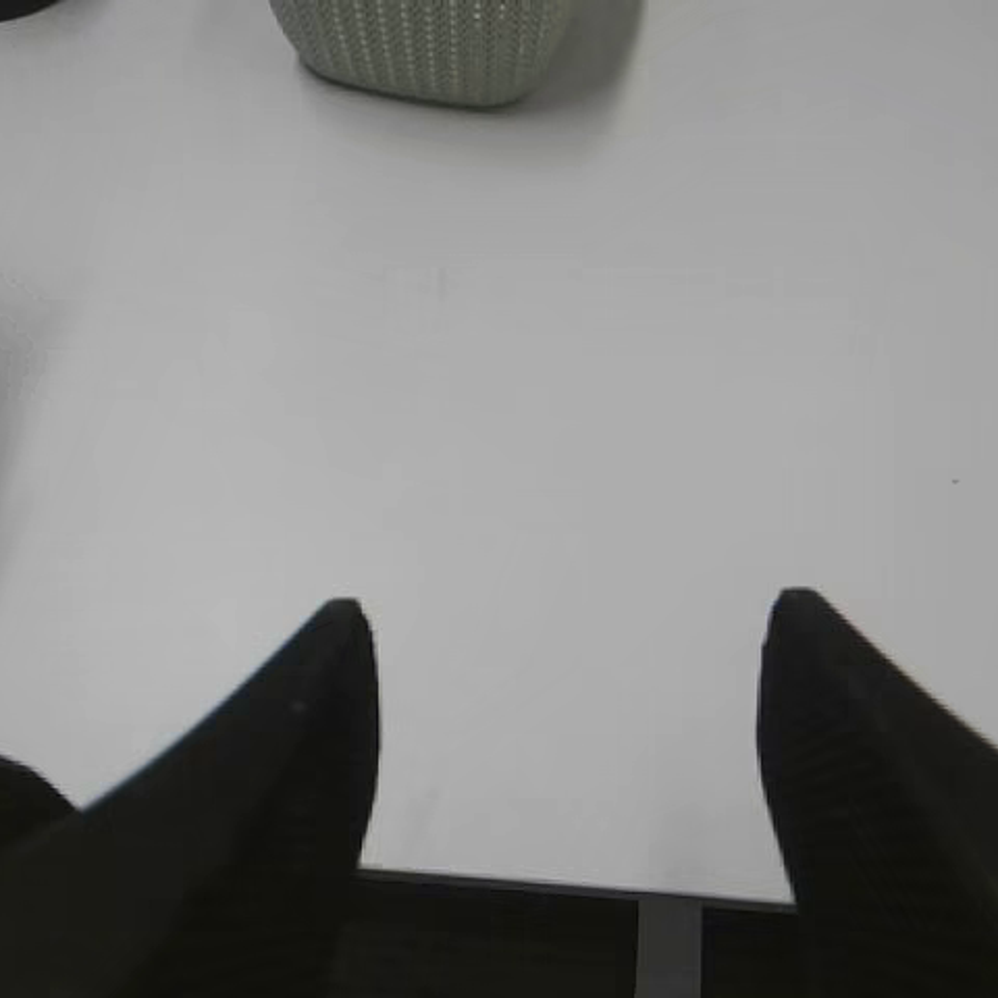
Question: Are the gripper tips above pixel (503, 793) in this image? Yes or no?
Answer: Yes.

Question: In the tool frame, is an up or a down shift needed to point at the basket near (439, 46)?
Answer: Move the gripper up.

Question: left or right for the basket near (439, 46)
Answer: For the basket near (439, 46), it's left.

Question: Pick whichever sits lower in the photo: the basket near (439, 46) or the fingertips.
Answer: In the photo, the fingertips appear lower than the basket near (439, 46).

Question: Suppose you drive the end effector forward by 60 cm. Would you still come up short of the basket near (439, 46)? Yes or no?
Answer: no

